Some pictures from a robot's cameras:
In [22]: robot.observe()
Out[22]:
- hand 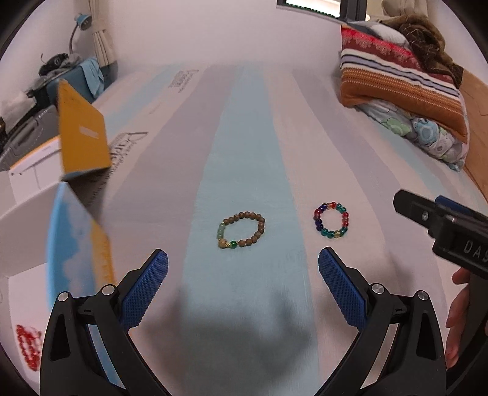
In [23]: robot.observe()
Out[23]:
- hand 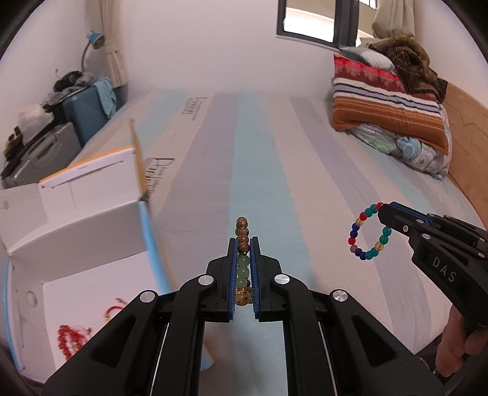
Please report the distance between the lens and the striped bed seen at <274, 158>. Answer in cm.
56.1cm.
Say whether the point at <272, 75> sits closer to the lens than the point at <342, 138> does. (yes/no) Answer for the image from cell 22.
No.
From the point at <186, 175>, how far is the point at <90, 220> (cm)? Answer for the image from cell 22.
17.5cm.
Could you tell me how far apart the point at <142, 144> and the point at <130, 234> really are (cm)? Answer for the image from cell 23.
46.8cm.
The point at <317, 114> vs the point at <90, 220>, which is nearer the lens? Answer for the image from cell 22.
The point at <90, 220>.
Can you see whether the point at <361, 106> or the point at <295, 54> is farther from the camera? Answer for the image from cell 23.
The point at <295, 54>.
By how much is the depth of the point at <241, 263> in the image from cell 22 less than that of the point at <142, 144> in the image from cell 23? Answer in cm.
39.2cm.
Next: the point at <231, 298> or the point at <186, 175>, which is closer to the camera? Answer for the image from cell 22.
The point at <231, 298>.
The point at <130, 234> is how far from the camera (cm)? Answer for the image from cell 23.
26.2cm.
